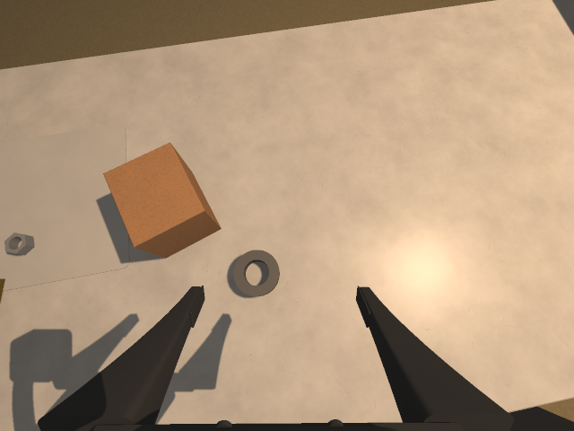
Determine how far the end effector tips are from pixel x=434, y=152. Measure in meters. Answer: Roughly 0.363 m.
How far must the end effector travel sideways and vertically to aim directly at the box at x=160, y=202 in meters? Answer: The offset is 0.132 m left and 0.011 m up.
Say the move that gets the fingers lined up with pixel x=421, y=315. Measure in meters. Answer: 0.176 m right and 0.138 m down in the end effector's frame.
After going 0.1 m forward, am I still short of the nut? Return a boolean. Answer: true
